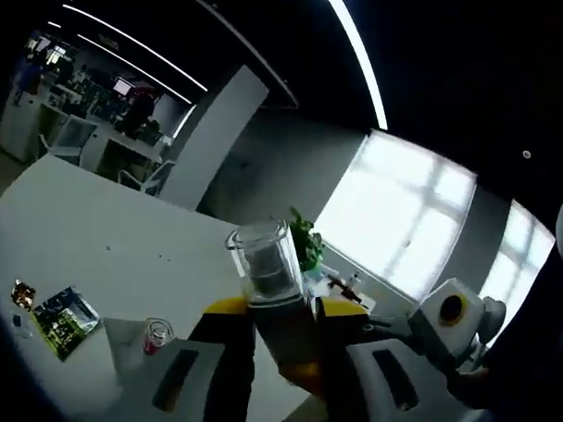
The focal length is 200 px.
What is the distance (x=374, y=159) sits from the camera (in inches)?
96.25

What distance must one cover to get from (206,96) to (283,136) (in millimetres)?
1555

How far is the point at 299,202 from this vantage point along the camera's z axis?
2.841m

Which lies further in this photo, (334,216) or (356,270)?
(334,216)

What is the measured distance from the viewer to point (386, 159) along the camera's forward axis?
7.695ft

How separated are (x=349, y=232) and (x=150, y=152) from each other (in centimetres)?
287.7

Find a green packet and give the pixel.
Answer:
(63, 310)

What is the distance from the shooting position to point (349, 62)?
5.826 feet

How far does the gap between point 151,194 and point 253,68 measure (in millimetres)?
2505

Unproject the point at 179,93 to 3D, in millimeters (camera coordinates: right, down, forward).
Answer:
(-2999, -3410, 4371)

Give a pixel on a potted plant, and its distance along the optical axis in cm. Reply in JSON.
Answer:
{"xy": [305, 241], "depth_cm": 104.5}

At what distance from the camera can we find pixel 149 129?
287.0cm

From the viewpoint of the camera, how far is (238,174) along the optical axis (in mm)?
3660

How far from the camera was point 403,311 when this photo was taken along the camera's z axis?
171.5 centimetres

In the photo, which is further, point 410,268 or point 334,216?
point 334,216

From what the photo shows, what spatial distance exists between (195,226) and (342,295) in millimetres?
1089

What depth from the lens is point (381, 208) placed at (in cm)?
225.1

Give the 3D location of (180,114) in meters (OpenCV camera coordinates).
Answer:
(-3.112, -2.932, 4.877)

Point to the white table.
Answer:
(115, 254)

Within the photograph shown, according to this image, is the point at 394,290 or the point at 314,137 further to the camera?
the point at 314,137
